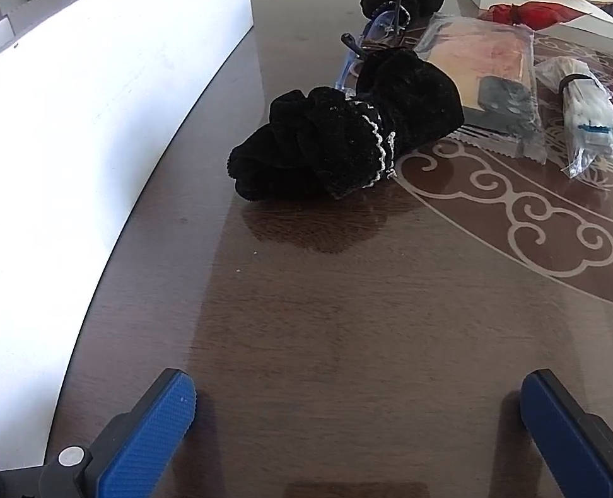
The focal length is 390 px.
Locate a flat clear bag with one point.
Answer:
[490, 77]

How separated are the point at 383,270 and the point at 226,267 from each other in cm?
6.1

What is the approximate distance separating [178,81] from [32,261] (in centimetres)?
14.6

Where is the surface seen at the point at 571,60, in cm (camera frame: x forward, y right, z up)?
(20.7, 18.4, 13.9)

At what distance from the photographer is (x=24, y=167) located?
0.10m

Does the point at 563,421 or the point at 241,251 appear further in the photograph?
the point at 241,251

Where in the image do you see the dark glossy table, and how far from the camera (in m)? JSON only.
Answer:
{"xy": [364, 330], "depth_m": 0.129}

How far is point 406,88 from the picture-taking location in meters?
0.16

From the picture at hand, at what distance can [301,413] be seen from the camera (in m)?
0.11

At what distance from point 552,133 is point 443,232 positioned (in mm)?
115

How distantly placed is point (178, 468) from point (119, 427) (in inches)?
1.42

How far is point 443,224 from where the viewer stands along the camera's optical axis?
154 mm

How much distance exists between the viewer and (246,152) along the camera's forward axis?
0.16 metres

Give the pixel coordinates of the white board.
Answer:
[17, 179]

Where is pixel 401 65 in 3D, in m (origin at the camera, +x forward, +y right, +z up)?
(0.159, 0.041, 0.084)

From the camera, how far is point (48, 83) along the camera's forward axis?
0.11m

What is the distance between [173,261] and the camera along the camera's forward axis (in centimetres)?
15.8

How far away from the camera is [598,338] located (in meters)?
0.11

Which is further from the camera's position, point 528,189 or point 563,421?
point 528,189

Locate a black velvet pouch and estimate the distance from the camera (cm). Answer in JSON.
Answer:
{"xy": [345, 135], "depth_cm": 14.6}

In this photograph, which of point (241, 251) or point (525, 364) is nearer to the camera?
point (525, 364)
